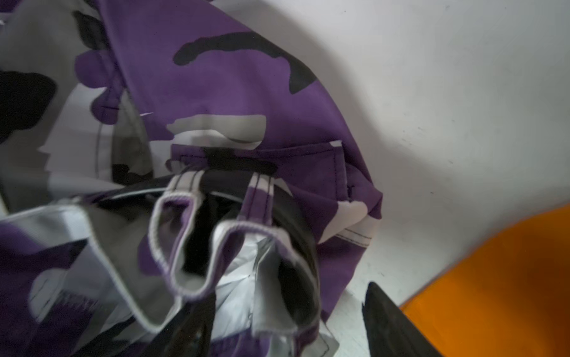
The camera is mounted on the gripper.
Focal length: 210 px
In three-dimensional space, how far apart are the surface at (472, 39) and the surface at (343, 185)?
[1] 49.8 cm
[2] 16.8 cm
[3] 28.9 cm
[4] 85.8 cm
[2] 16.8 cm
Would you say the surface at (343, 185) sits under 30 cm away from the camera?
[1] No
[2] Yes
[2] Yes
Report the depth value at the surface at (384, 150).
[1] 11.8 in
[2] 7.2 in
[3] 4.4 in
[2] 7.2 in
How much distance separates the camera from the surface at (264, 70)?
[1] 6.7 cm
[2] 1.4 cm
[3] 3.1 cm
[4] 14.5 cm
[4] 14.5 cm
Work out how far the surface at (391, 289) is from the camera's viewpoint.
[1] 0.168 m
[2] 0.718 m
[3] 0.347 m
[1] 0.168 m
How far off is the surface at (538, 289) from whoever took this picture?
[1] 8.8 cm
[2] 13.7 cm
[2] 13.7 cm
